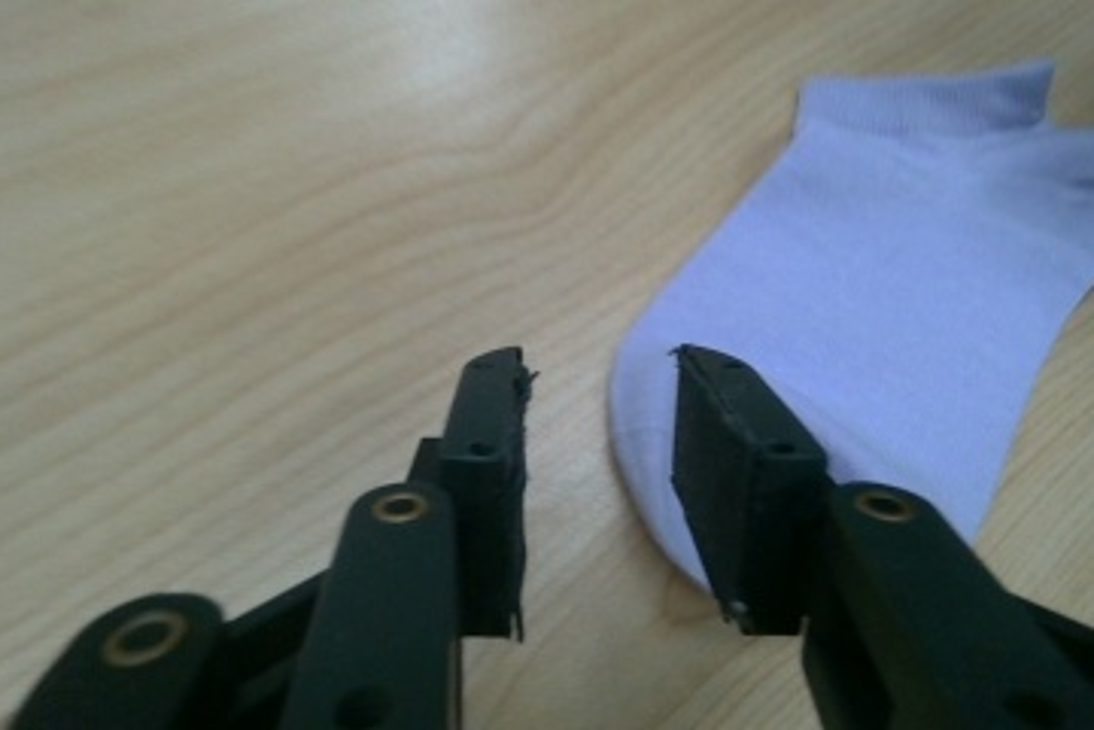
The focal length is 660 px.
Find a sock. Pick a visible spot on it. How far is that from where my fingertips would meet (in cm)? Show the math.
Where the fingertips would meet: pixel (588, 409), depth ~ 11.4 cm
Sock: pixel (891, 290), depth ~ 16.1 cm
Ahead = object depth - fingertip depth = 16.1 - 11.4 = 4.7 cm
Right of the fingertips ~ 7.9 cm
Down from the fingertips ~ -2.6 cm
Total distance = sqrt(ahead**2 + right**2 + down**2) = sqrt(4.7**2 + 7.9**2 + (-2.6)**2) = 9.6 cm
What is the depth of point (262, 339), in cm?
14.9
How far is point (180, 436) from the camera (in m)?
0.137
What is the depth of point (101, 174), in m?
0.169
